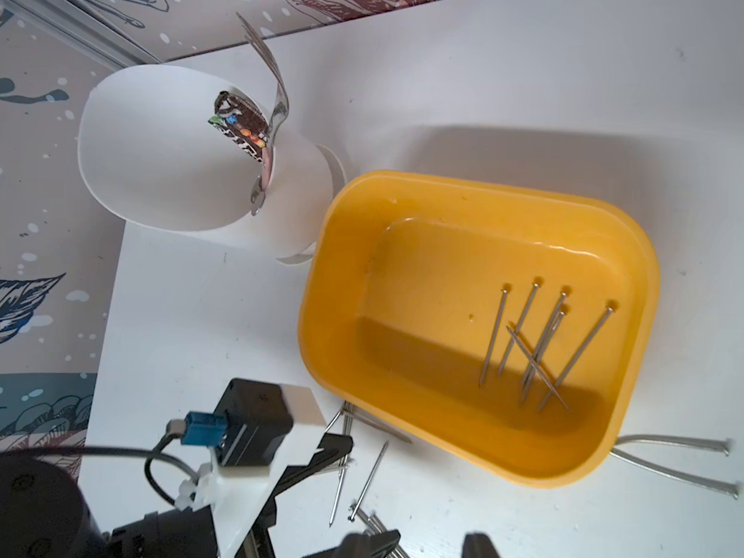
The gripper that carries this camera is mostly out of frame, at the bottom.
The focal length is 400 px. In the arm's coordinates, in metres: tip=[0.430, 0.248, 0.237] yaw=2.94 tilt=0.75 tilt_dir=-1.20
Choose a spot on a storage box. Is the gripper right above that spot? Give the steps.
Storage box: at (328, 328)
Going straight down, the gripper lands at: (551, 446)
Offset right in the image ≈ -0.179 m
Offset up in the image ≈ 0.084 m
Image right, in the arm's axes = (cos(yaw), sin(yaw)) = (cos(2.94), sin(2.94)) = (-0.980, 0.200)
Image up, in the arm's axes = (-sin(yaw), cos(yaw)) = (-0.200, -0.980)
Move = offset right · image right + offset up · image up = -0.179 · (-0.980, 0.200) + 0.084 · (-0.200, -0.980) = (0.159, -0.118) m
New position = tip + move = (0.430, 0.248) + (0.159, -0.118) = (0.589, 0.130) m
Length of the move = √(0.159² + (-0.118)²) = 0.198 m
Lined up (within 0.02 m)? 0.198 ≥ 0.02, so no
